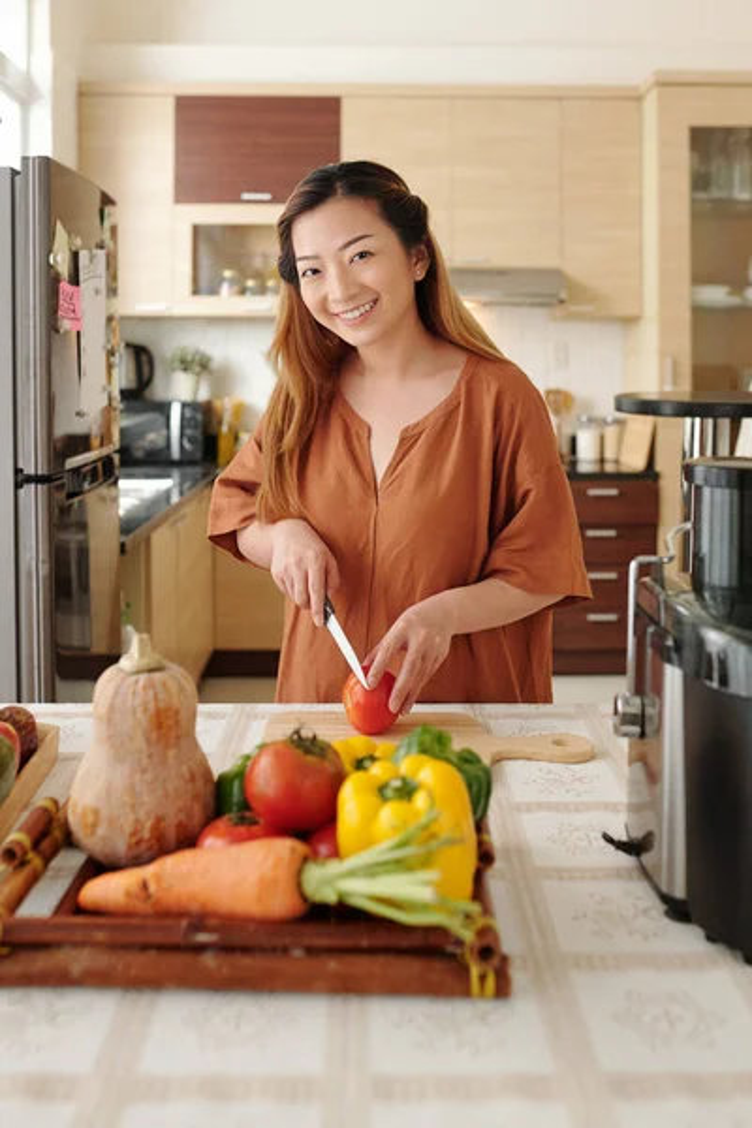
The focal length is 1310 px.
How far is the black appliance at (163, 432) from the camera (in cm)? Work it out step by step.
Edges: (120, 432), (206, 432)
Real size: about 35.0 cm
Size in pixels = 206 - 120 = 86 px
Depth = focal length * real size / size in pixels = 1310 * 35.0 / 86 = 533.1 cm
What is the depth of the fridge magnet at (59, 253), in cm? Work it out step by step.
Edges: (61, 222), (59, 278)
Real size: about 13.2 cm
Size in pixels = sqrt((61 - 59)^2 + (278 - 222)^2) = 56 px
Depth = focal length * real size / size in pixels = 1310 * 13.2 / 56 = 308.8 cm
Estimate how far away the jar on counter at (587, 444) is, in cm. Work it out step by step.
Edges: (590, 415), (588, 472)
Real size: about 24.0 cm
Size in pixels = sqrt((590 - 588)^2 + (472 - 415)^2) = 57 px
Depth = focal length * real size / size in pixels = 1310 * 24.0 / 57 = 551.6 cm
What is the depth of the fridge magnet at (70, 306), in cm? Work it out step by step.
Edges: (69, 282), (69, 331)
Real size: about 11.6 cm
Size in pixels = 331 - 282 = 49 px
Depth = focal length * real size / size in pixels = 1310 * 11.6 / 49 = 310.1 cm
